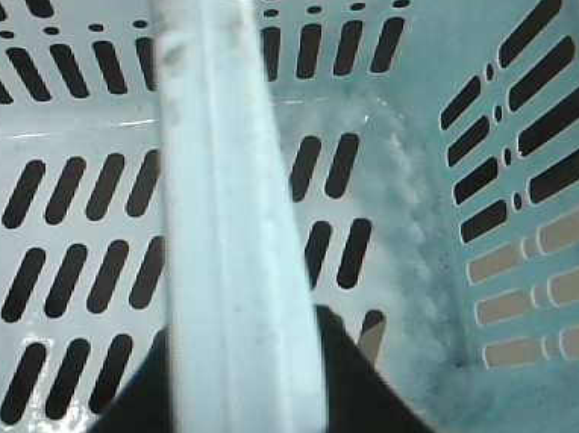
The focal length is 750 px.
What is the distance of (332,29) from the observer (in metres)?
0.295

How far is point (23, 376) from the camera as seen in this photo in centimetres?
31.9

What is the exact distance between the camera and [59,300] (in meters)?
0.331

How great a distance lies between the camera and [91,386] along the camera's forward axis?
323mm

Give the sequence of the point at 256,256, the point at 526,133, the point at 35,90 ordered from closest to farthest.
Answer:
the point at 256,256, the point at 526,133, the point at 35,90

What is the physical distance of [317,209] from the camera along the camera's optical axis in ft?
1.122

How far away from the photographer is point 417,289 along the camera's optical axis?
333mm

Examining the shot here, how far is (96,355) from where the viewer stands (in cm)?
32.6

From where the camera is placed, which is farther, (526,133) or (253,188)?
(526,133)

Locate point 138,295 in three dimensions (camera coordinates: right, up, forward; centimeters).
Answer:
(-6.8, -3.6, 33.7)

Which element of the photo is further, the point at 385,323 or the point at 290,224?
the point at 385,323

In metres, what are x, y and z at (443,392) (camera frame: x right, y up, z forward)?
(0.063, -0.073, 0.321)

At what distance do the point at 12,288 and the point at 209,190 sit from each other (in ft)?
0.879

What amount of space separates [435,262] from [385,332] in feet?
0.123

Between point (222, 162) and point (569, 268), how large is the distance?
0.186 m

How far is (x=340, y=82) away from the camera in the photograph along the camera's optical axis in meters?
0.337

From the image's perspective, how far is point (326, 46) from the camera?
30.7cm

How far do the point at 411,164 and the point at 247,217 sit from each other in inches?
10.28

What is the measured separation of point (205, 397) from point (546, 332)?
0.688ft

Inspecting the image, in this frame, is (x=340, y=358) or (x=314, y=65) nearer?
(x=340, y=358)

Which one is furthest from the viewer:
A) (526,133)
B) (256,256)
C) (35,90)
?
(35,90)

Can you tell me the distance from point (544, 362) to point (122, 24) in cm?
19.4

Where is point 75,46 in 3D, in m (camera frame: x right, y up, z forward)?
(-0.083, 0.066, 0.284)
